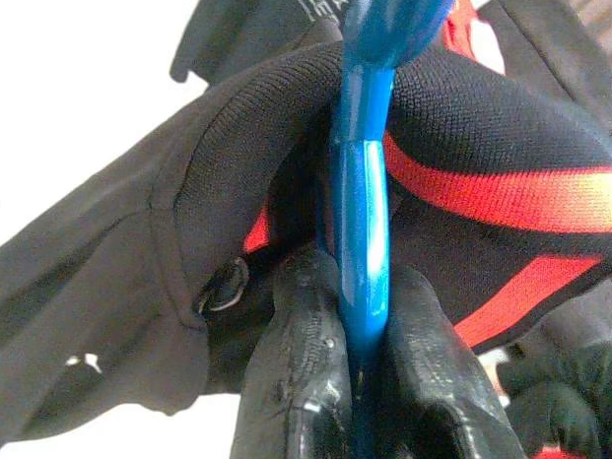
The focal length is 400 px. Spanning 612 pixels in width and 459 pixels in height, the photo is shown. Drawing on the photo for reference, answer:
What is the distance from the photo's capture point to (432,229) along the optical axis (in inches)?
4.10

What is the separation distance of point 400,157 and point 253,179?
0.036m

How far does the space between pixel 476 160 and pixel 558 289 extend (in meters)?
0.045

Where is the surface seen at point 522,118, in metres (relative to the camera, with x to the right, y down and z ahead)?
(0.047, -0.024, 0.085)

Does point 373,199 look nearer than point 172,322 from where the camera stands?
Yes

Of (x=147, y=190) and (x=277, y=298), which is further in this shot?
(x=147, y=190)

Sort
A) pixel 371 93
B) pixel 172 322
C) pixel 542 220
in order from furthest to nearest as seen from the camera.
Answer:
pixel 172 322 → pixel 542 220 → pixel 371 93

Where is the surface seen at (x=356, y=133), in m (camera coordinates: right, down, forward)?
(0.009, -0.018, 0.074)

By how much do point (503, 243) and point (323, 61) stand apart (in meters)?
0.060

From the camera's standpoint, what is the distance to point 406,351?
0.202ft

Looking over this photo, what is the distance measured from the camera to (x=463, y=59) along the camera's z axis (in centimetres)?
8.6

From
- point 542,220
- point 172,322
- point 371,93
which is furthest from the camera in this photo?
point 172,322

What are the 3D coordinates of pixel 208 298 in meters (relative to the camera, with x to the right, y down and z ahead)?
(-0.031, 0.022, 0.126)

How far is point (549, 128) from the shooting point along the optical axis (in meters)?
0.085

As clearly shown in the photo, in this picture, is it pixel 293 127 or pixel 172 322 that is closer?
pixel 293 127

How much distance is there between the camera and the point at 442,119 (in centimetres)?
8.2

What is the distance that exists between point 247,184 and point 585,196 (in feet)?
0.253

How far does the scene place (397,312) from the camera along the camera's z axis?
0.070 m

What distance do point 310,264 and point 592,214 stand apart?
0.063 meters

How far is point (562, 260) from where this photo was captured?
0.094 meters

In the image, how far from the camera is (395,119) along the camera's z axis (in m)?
0.084

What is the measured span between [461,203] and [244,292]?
0.071m

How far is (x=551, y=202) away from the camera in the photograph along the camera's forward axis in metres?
0.087
